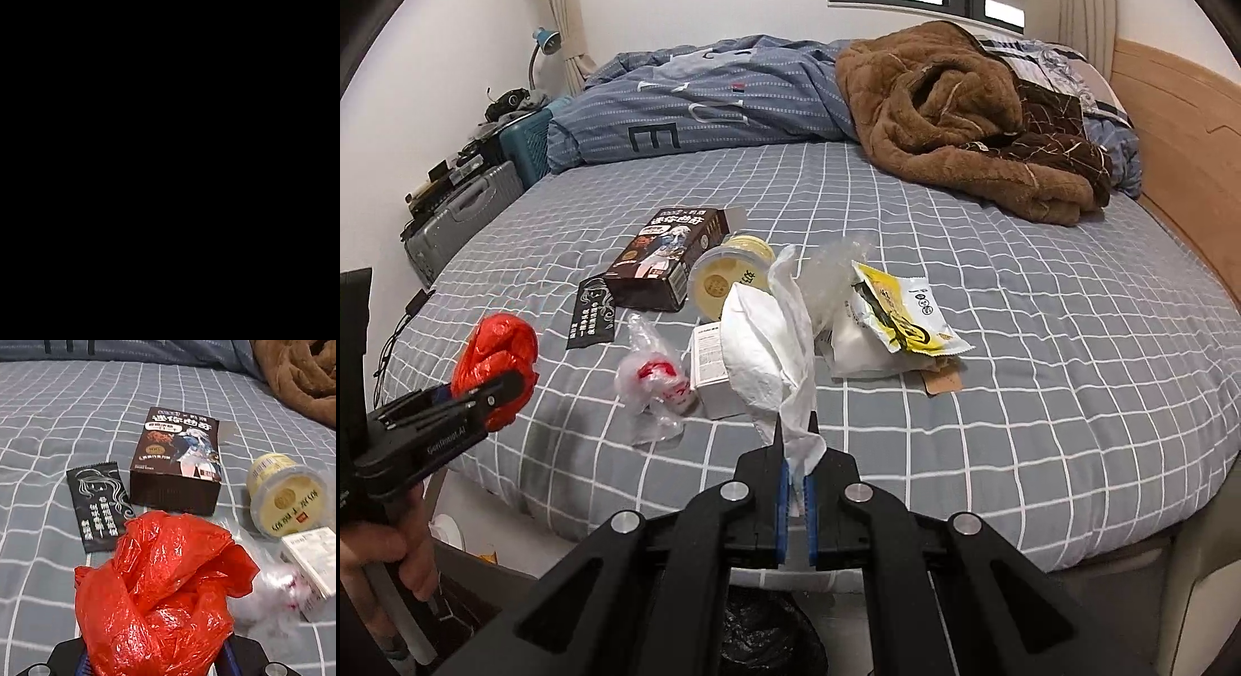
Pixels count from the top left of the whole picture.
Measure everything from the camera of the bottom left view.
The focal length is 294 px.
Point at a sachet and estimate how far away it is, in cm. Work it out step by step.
Location: (99, 507)
Endpoints: (75, 514), (129, 501)
Span in pixels = sqrt((129 - 75)^2 + (514 - 501)^2) = 56 px
Physical span ≈ 5.8 cm
Distance = focal length * physical span / span in pixels = 294 * 5.8 / 56 = 30.4 cm
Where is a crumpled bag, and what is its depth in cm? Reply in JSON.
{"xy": [154, 626], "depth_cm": 9.1}
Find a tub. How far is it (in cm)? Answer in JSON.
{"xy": [287, 502], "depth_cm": 26.5}
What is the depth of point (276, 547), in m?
0.29
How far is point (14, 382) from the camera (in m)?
0.57
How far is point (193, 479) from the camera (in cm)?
27.4
